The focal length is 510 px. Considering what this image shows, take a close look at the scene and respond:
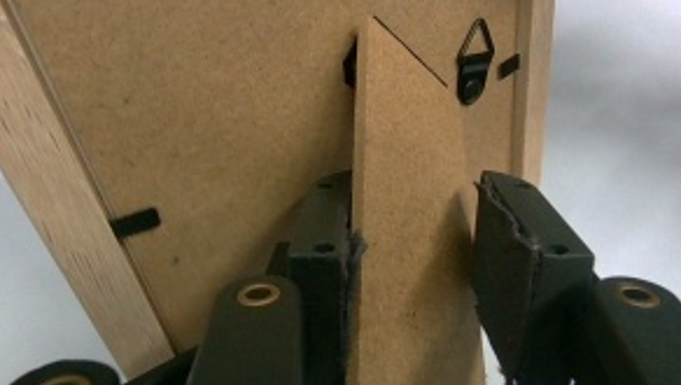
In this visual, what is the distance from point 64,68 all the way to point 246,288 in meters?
0.051

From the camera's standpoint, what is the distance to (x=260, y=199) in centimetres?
11.8

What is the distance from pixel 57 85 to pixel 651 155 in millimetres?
220

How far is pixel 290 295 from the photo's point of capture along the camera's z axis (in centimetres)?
6.9

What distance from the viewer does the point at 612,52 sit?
250 millimetres

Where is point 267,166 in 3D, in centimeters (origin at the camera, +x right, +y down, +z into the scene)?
(-1.7, -0.6, 11.7)

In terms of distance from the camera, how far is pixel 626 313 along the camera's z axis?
6.1 centimetres

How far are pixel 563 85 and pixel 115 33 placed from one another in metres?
0.200

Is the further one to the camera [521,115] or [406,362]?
[521,115]

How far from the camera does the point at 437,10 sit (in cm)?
13.3

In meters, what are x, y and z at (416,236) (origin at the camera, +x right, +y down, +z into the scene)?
(0.014, 0.008, 0.090)

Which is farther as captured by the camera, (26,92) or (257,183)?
(257,183)

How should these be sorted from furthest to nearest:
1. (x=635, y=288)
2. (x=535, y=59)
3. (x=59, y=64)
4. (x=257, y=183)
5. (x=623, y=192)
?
1. (x=623, y=192)
2. (x=535, y=59)
3. (x=257, y=183)
4. (x=59, y=64)
5. (x=635, y=288)

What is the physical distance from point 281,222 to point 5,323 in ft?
0.274

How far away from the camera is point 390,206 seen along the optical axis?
8.8cm

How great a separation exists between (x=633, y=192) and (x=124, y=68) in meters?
0.189

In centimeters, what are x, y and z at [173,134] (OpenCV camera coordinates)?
(-3.3, -1.2, 10.3)

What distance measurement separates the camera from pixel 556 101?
0.222 meters

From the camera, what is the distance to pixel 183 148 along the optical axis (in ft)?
0.342

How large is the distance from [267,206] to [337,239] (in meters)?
0.047

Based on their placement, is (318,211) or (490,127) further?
(490,127)

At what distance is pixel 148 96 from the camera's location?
0.098 metres

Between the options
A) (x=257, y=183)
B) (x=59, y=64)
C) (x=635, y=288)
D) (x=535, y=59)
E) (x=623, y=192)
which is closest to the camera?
(x=635, y=288)
